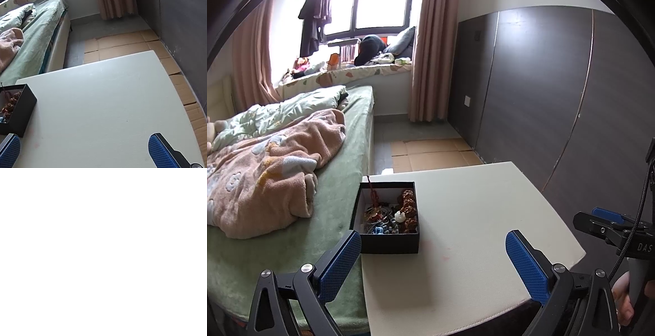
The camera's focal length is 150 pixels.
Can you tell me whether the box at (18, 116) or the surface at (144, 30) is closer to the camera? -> Looks like the box at (18, 116).
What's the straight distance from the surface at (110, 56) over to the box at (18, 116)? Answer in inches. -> 39 inches or so.
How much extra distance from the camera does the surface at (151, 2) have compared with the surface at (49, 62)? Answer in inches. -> by 14 inches
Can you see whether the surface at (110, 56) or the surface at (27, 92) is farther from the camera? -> It's the surface at (110, 56).
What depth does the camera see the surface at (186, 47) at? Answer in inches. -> Roughly 32 inches.
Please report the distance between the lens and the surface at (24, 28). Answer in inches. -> Somewhere near 32 inches.
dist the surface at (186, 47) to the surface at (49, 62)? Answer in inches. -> The distance is about 32 inches.
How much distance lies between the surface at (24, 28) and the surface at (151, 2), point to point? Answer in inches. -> Around 41 inches.
